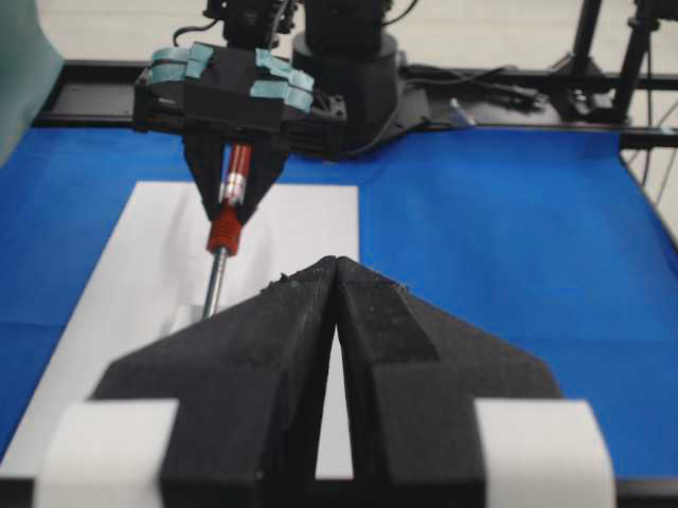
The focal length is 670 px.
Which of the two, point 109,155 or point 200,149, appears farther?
point 109,155

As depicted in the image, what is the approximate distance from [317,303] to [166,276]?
48.5cm

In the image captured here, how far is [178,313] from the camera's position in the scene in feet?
1.66

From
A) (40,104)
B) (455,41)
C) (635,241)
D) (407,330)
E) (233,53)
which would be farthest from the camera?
(455,41)

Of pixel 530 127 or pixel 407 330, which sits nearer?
pixel 407 330

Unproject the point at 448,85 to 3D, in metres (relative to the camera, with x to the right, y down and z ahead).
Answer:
(0.158, -0.213, 0.872)

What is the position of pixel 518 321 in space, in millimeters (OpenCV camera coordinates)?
(149, 56, 522)

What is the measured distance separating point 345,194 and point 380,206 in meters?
0.04

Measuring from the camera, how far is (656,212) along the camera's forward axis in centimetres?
64.4

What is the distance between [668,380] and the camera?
1.561 ft

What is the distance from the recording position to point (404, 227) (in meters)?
0.62

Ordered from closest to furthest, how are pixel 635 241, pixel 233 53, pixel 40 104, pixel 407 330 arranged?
pixel 407 330, pixel 233 53, pixel 635 241, pixel 40 104

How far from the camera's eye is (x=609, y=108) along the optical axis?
806 mm

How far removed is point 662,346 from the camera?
504 millimetres

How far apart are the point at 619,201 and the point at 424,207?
0.19 metres

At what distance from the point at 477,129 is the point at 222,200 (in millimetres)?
390

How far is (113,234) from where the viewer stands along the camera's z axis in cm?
60.6

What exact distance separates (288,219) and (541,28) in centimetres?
266.9

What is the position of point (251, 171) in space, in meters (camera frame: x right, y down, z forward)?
(-0.052, -0.054, 0.467)

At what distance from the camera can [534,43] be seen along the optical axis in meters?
2.81

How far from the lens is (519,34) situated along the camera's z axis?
2867mm

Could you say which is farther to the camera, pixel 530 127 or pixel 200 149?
pixel 530 127

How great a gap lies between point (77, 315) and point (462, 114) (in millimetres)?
490
